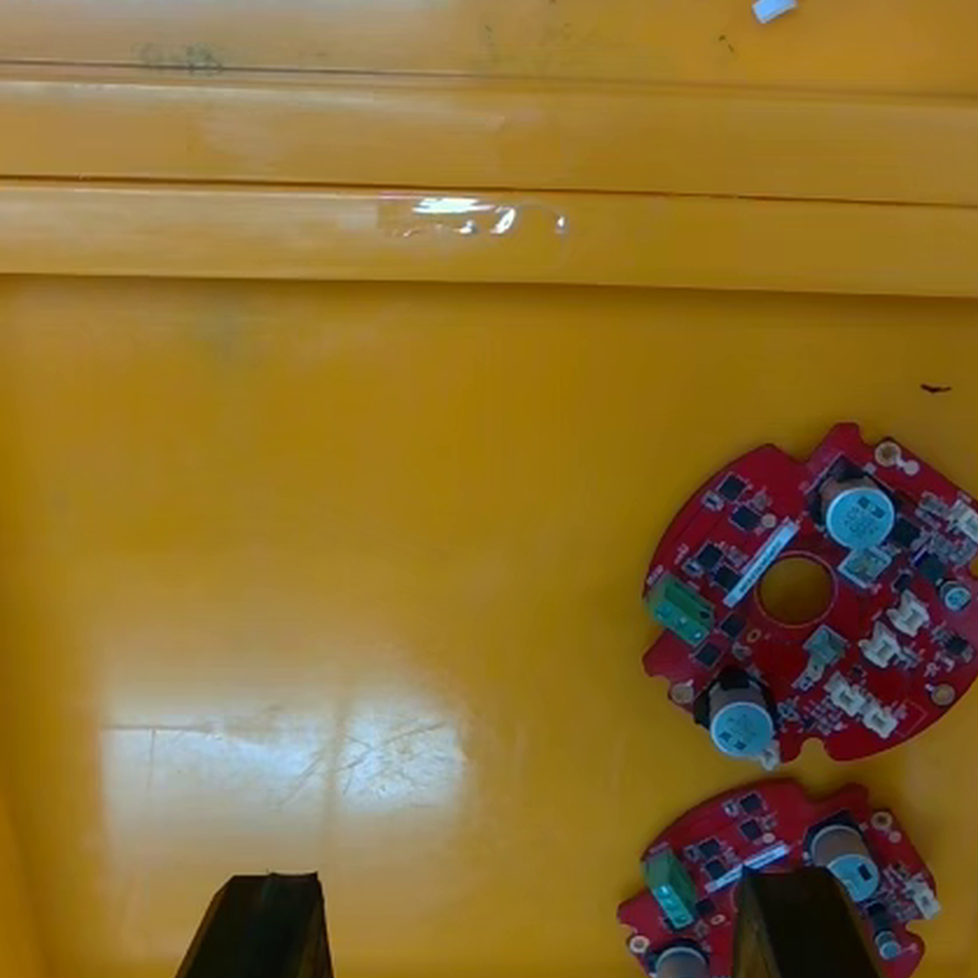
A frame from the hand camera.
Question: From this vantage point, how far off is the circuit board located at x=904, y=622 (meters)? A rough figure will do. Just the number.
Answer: 0.24

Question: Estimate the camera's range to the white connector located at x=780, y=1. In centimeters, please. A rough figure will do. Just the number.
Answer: 20

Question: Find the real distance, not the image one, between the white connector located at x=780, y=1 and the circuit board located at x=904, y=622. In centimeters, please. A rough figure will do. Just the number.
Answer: 15

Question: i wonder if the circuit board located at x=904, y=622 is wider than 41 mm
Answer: Yep

